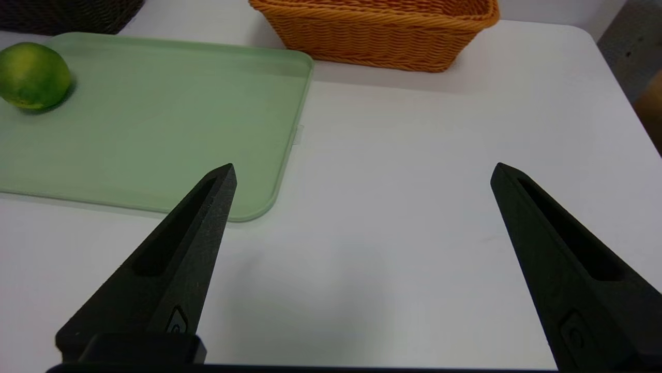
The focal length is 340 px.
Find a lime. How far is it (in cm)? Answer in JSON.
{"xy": [35, 76], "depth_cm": 36.2}
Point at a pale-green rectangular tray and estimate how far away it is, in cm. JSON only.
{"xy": [180, 108], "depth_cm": 40.1}
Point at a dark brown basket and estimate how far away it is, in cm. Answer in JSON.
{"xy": [47, 17], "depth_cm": 46.6}
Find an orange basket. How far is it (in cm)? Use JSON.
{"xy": [396, 34], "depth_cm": 39.7}
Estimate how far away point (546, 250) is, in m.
0.085
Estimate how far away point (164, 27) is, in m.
0.520
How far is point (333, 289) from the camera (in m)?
0.277
